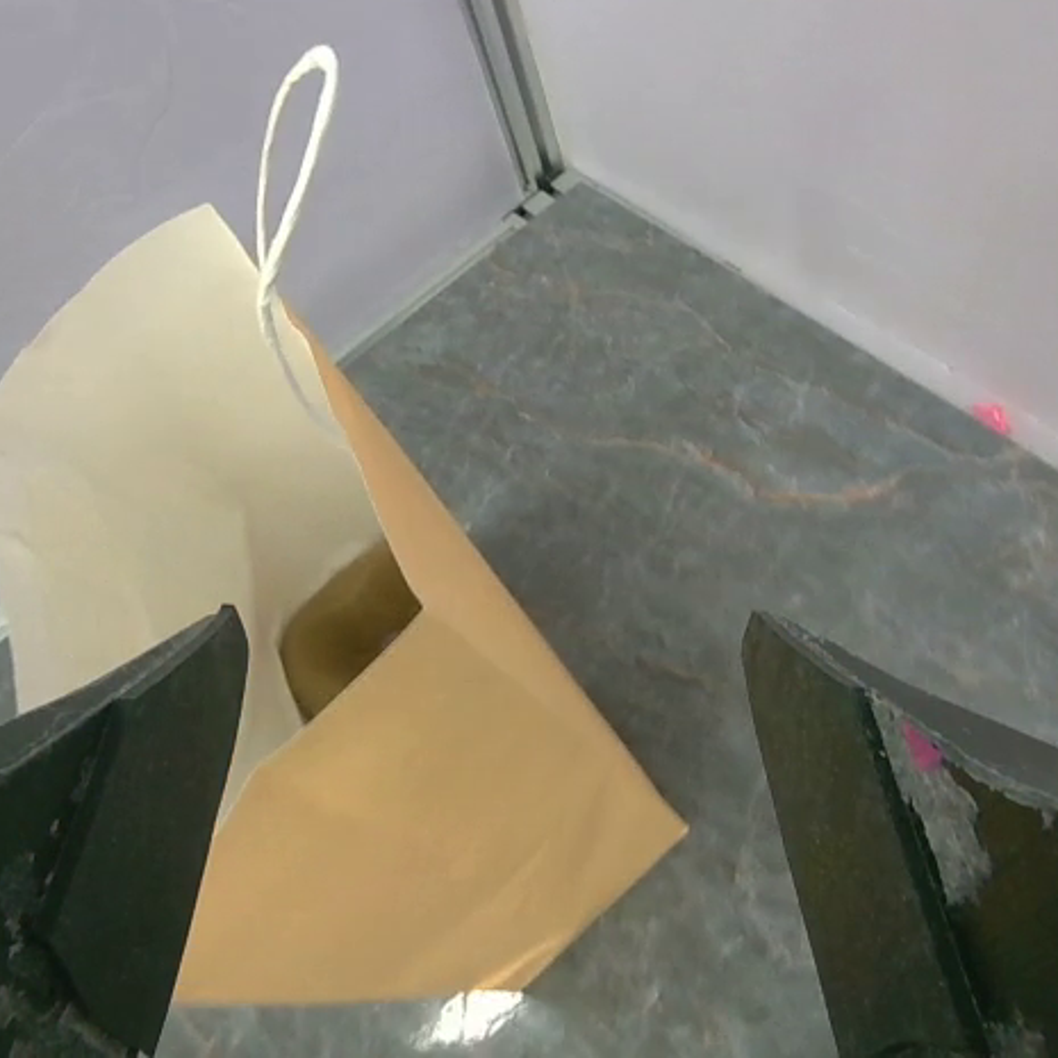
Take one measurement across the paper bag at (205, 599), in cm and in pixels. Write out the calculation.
Actual span: about 29.4 cm
Endpoints: (27, 351), (484, 986)
Span in pixels = sqrt((484 - 27)^2 + (986 - 351)^2) = 782 px
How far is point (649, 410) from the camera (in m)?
0.556
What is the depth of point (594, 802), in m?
0.327
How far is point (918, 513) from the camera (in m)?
0.473
